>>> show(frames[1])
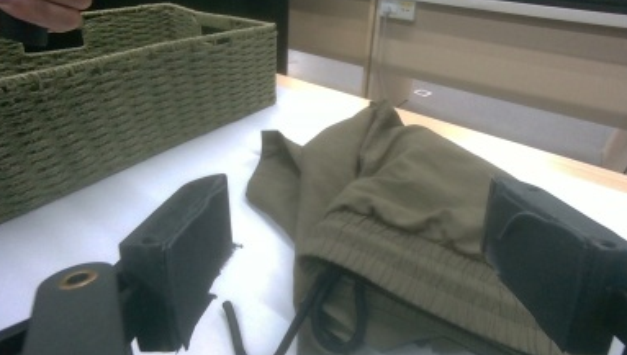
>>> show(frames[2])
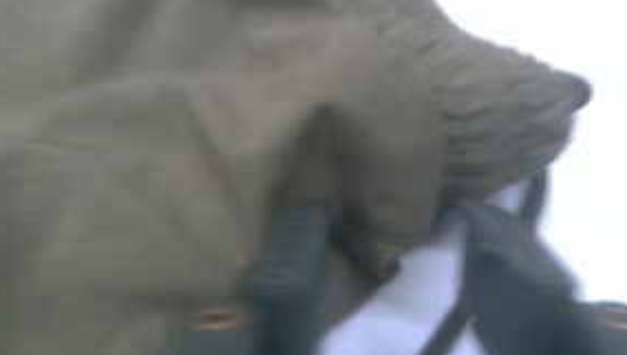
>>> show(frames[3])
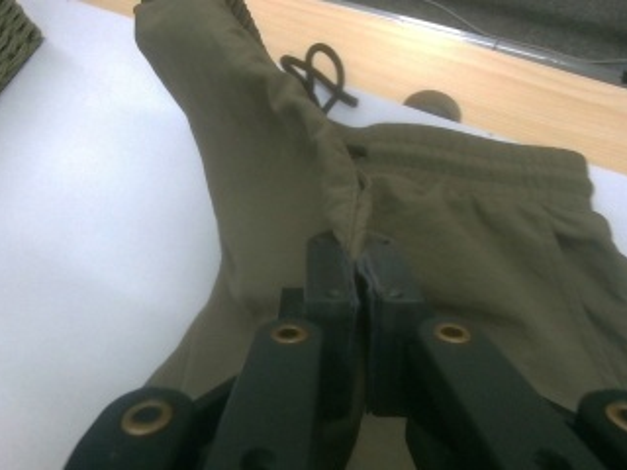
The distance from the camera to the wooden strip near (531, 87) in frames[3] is thirty-six centimetres.
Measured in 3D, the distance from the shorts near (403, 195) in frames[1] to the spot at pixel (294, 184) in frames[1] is thirteen centimetres.
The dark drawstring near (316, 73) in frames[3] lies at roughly thirty-six centimetres from the camera.
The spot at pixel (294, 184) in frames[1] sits thirty-six centimetres from the camera.
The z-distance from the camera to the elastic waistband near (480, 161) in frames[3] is thirty-one centimetres.
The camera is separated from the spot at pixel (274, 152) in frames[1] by forty-two centimetres.
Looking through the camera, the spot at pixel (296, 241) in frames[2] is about nine centimetres away.
